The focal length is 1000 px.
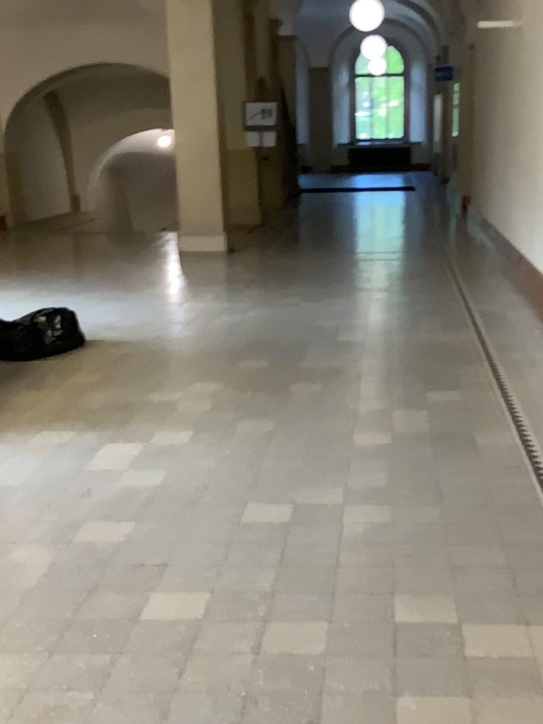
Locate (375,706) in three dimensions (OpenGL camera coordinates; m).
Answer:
(0.27, -0.90, -2.57)

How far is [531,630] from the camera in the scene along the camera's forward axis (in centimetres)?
291

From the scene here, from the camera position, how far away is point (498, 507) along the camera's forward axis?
384 centimetres

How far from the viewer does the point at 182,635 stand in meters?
2.98

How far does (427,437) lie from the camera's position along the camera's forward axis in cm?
471

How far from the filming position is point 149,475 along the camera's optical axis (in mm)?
4362

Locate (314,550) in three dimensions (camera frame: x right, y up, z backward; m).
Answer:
(0.15, -0.68, -3.55)

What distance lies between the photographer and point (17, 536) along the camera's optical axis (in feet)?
12.3

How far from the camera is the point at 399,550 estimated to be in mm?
3516

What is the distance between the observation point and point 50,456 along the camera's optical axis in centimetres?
463

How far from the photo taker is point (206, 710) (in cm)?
258
